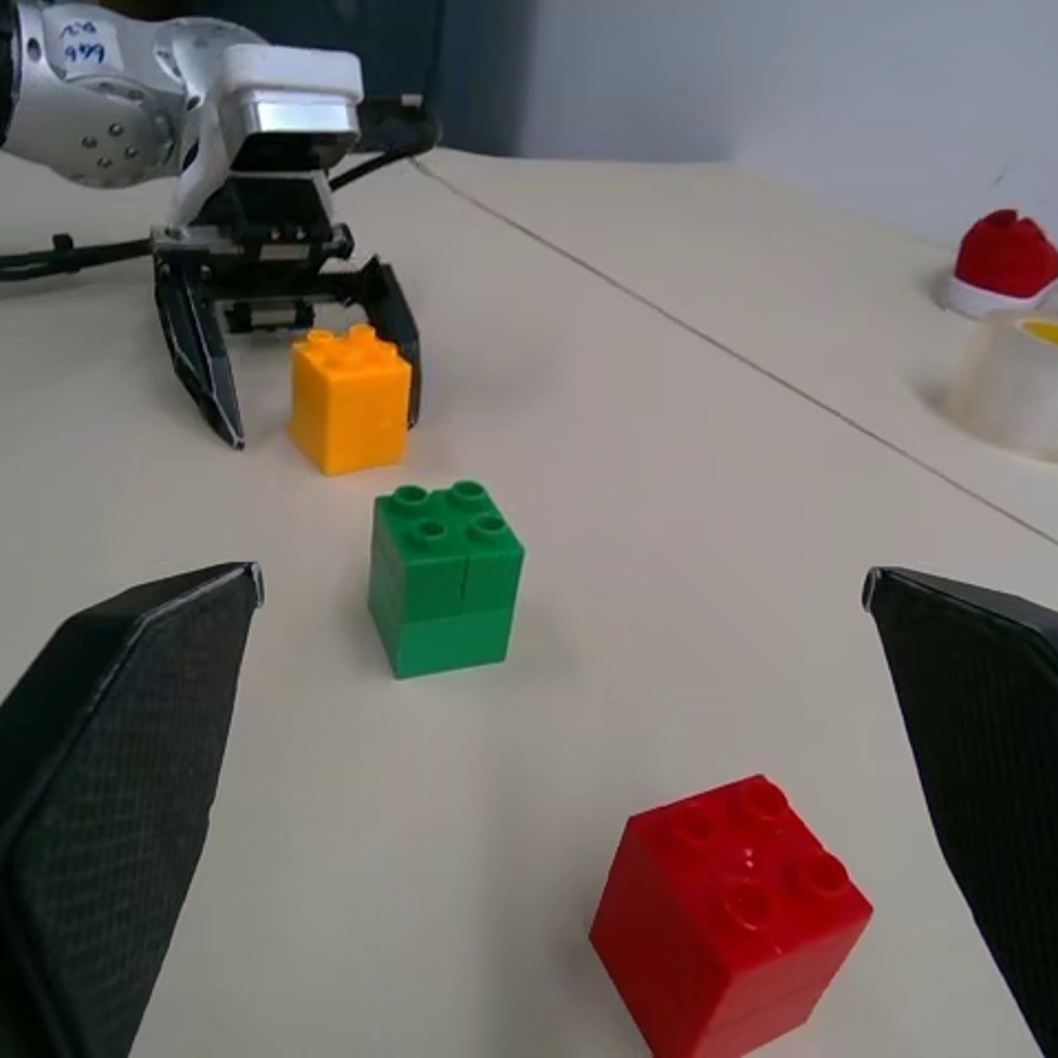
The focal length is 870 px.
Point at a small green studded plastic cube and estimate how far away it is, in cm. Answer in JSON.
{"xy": [446, 552], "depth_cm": 21.4}
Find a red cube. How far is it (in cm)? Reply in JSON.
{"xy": [730, 920], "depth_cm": 14.0}
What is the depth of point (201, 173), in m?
0.313
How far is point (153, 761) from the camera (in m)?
0.072
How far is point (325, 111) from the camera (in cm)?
29.2
